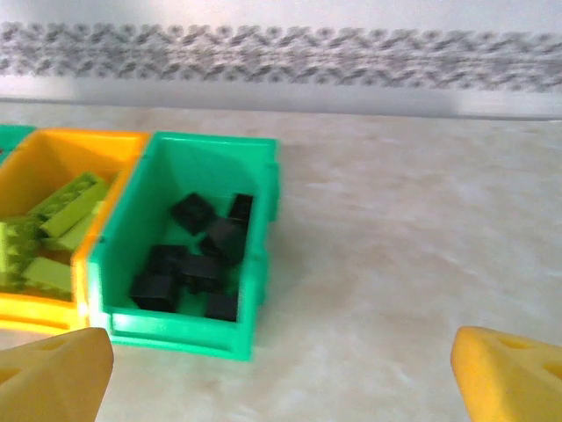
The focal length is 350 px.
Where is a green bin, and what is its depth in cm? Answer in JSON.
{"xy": [219, 167], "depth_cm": 33.6}
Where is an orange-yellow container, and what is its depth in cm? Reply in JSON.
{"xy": [54, 156], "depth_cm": 34.5}
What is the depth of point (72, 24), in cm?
41.7
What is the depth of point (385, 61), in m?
0.412
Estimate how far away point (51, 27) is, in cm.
42.3
